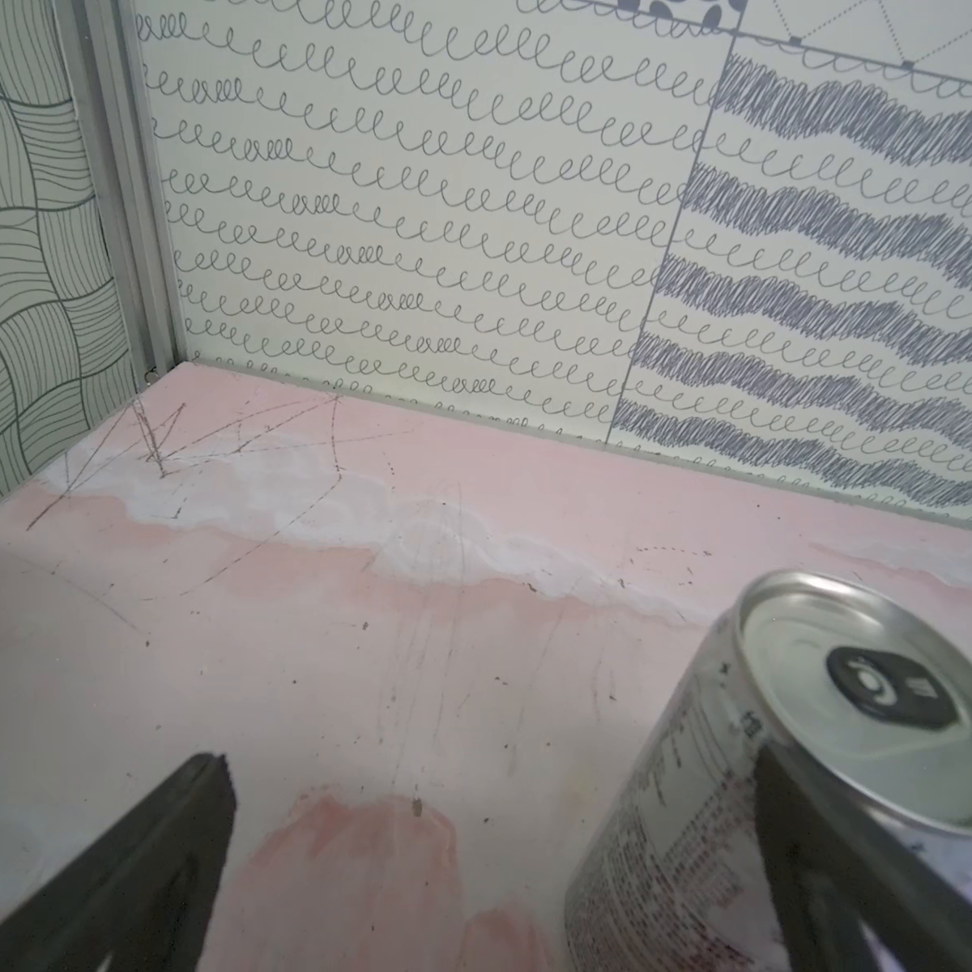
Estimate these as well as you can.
Input: The silver-white can is to the right of the end effector, true? Write 1 for yes and 0 for no.
Output: 1
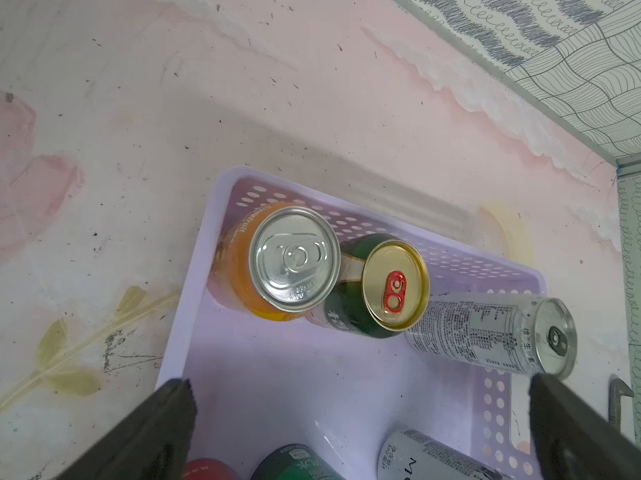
Input: The slim can at [508, 331] is to the right of the end effector, true? Write 1 for yes and 0 for no.
Output: 1
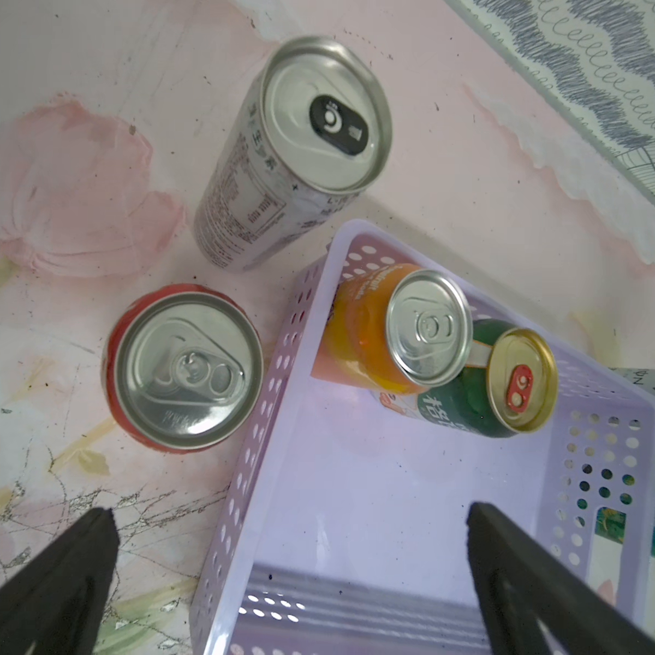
Input: The slim can at [183, 367] is to the right of the end effector, true? Write 1 for yes and 0 for no.
Output: 0
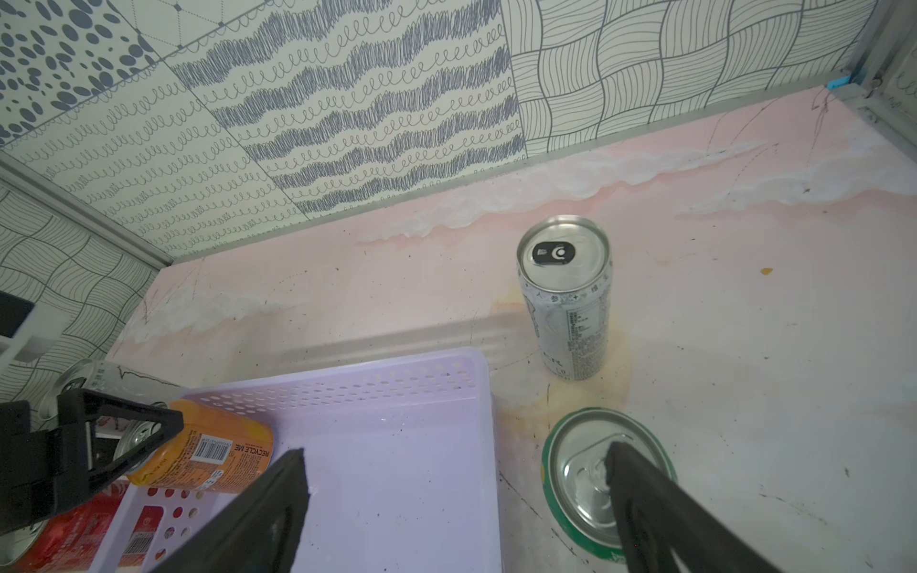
Input: The lilac basket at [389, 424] is to the right of the end effector, true? Write 1 for yes and 0 for no.
Output: 0
